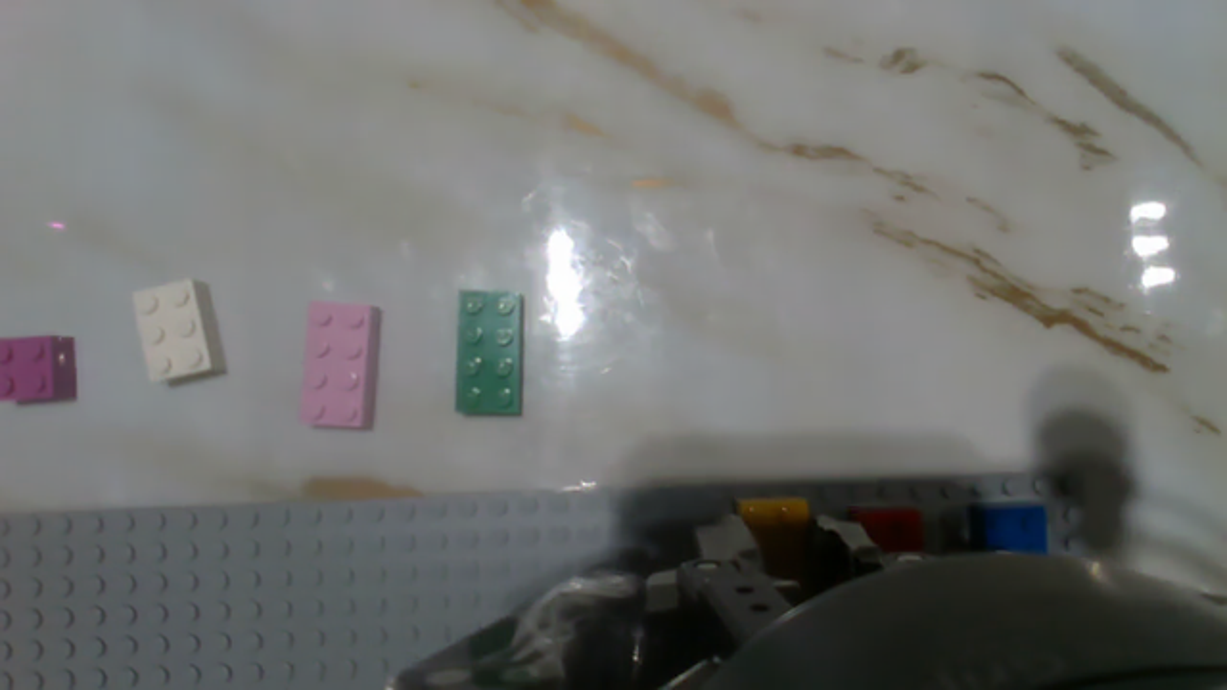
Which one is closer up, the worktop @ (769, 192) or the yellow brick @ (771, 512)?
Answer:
yellow brick
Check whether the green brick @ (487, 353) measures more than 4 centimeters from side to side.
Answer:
No.
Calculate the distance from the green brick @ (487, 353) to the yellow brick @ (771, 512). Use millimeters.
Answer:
83
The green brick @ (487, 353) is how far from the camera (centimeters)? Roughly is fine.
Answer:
23
